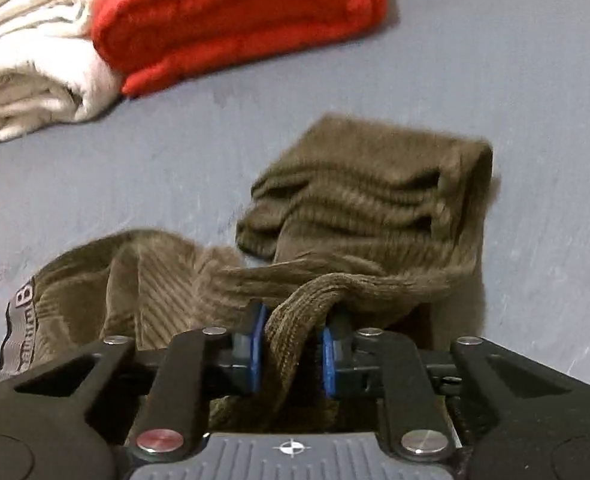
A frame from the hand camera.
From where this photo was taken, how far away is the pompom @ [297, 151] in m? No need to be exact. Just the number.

no pompom visible

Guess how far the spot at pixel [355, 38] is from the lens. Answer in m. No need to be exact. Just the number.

0.77

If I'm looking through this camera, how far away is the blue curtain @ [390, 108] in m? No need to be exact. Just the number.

not in the image

